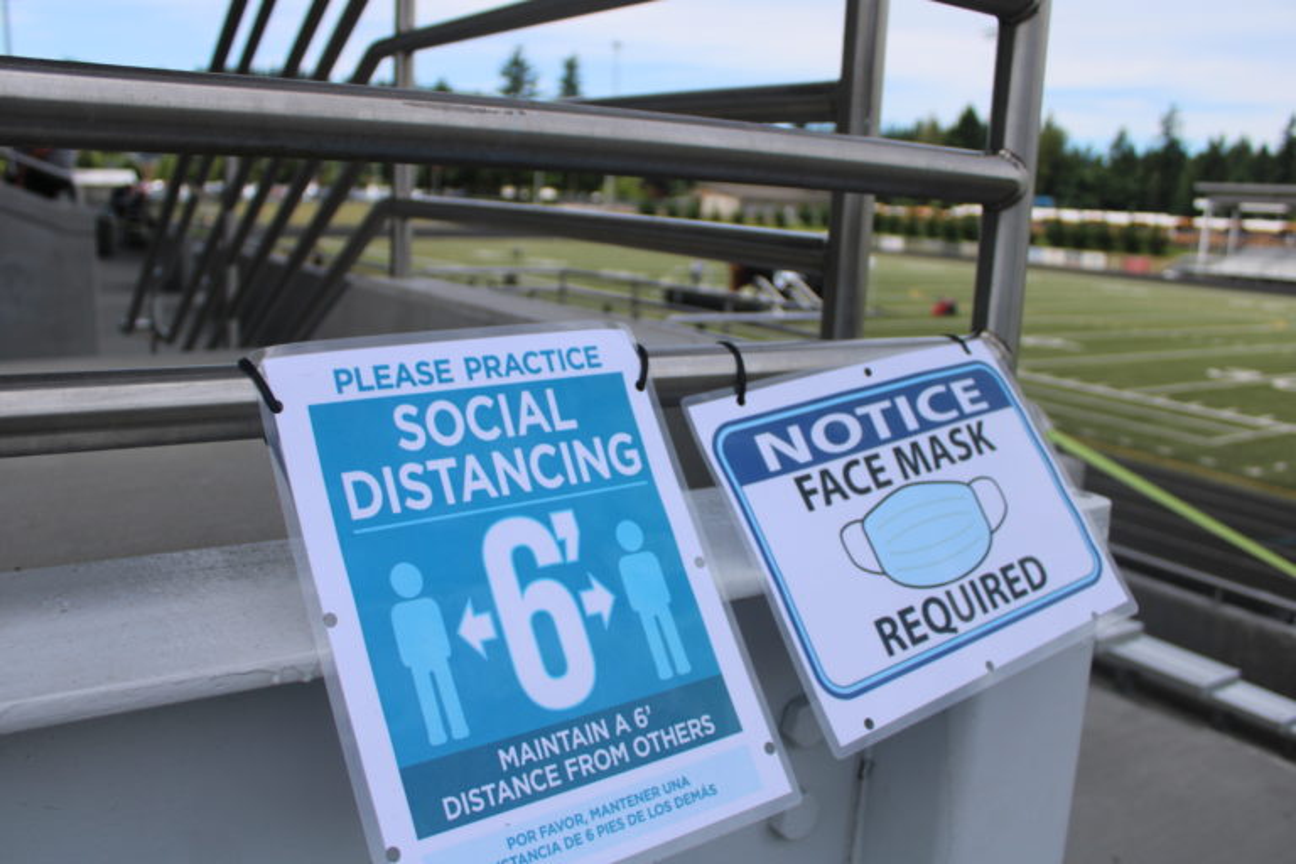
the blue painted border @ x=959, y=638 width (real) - 22.1cm
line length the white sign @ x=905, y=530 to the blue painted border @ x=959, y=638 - 7.3cm
